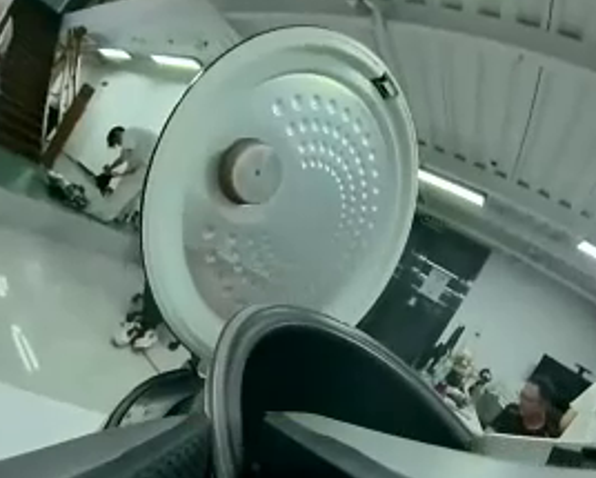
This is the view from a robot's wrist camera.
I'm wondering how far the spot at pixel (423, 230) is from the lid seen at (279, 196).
Straight line: 4.91 meters.

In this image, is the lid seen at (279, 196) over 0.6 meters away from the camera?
No

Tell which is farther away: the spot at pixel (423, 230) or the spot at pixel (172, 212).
The spot at pixel (423, 230) is further.

